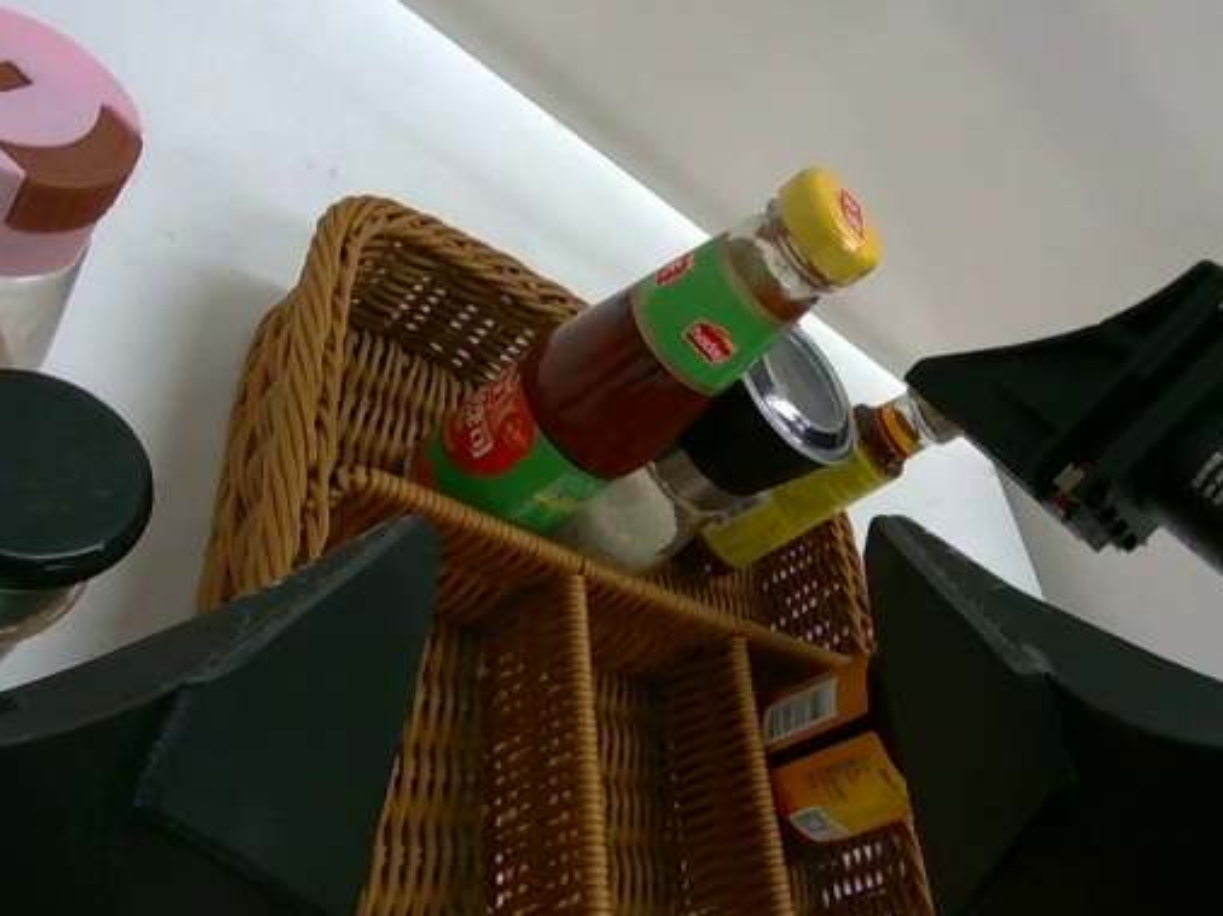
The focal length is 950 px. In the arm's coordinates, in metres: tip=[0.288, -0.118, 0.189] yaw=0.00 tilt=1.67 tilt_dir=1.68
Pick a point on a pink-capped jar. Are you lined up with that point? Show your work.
Pink-capped jar: at (30, 129)
Spot straight below the gripper: (151, 858)
Offset right in the picture ≈ -0.110 m
Offset up in the picture ≈ 0.079 m
Picture right, in the arm's axes = (cos(yaw), sin(yaw)) = (cos(0.00), sin(0.00)) = (1.000, 0.000)
Picture up, in the arm's axes = (-sin(yaw), cos(yaw)) = (0.000, 1.000)
Move = offset right × picture right + offset up × picture up = -0.110 × (1.000, 0.000) + 0.079 × (0.000, 1.000) = (-0.110, 0.079) m
Target = tip + move = (0.288, -0.118) + (-0.110, 0.079) = (0.178, -0.039) m
Distance to move = √((-0.110)² + 0.079²) = 0.135 m
Lined up (within 0.02 m)? 0.135 ≥ 0.02, so no
